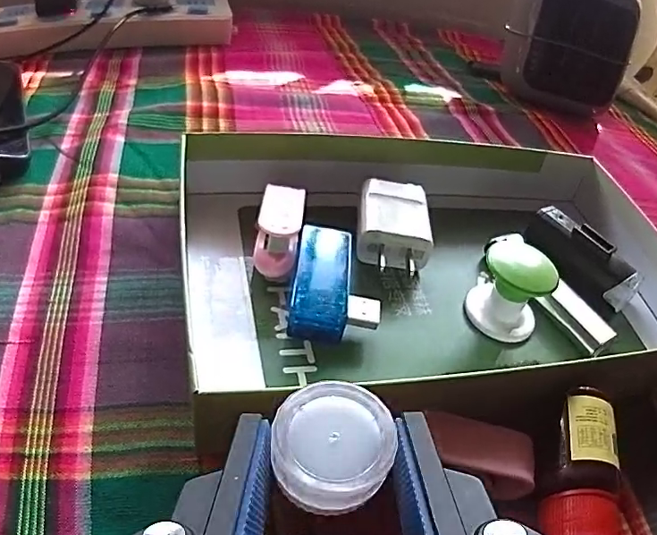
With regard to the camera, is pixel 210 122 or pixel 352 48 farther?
pixel 352 48

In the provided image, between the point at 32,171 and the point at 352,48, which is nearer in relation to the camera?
the point at 32,171

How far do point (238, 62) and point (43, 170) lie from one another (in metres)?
0.197

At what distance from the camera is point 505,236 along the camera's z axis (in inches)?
10.76

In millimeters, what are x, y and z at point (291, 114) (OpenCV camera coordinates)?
(-24, -101, 354)

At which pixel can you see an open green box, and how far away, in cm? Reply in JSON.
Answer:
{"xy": [417, 386], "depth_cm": 16.3}

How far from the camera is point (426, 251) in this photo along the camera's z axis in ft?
0.811

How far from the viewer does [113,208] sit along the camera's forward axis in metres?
0.252

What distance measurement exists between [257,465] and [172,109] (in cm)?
28.0

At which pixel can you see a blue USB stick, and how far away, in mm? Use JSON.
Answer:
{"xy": [323, 284], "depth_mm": 215}

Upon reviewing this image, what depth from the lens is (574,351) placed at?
232 millimetres

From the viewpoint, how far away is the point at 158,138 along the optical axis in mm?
306

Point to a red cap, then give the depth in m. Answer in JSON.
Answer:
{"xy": [582, 522], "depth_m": 0.144}

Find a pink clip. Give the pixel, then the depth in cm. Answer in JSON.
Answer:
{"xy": [279, 231], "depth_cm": 21.9}

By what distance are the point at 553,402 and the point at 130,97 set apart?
31.3cm

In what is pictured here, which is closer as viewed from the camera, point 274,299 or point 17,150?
point 274,299

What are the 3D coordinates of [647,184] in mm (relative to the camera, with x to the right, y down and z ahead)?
(259, -69, 391)

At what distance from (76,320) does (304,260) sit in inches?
3.76

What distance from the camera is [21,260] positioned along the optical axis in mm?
221

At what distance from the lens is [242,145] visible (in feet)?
0.852

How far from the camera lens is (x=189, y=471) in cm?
16.6

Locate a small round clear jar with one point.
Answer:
[332, 456]

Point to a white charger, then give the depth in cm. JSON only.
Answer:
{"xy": [395, 221], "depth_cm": 24.7}
